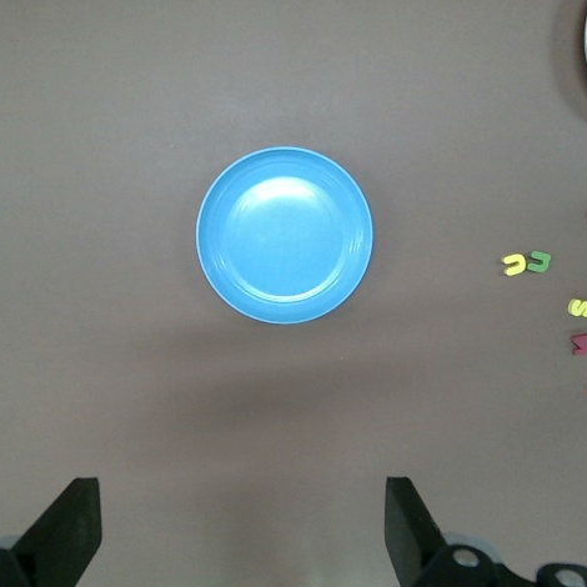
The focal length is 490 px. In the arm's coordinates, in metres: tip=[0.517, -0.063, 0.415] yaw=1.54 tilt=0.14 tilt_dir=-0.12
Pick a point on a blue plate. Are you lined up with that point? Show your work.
Blue plate: at (284, 235)
Spot straight below the gripper: (269, 279)
Gap right in the picture: about 0.017 m
Gap up in the picture: about 0.050 m
Picture right, in the arm's axes = (cos(yaw), sin(yaw)) = (cos(1.54), sin(1.54)) = (0.031, 1.000)
Picture up, in the arm's axes = (-sin(yaw), cos(yaw)) = (-1.000, 0.031)
Move = gap right * picture right + gap up * picture up = 0.017 * (0.031, 1.000) + 0.050 * (-1.000, 0.031) = (-0.049, 0.019) m
Target = tip + move = (0.517, -0.063) + (-0.049, 0.019) = (0.468, -0.044) m
Length of the move = sqrt((-0.049)^2 + 0.019^2) = 0.053 m
Lined up (within 0.02 m)? 0.053 >= 0.02, so no
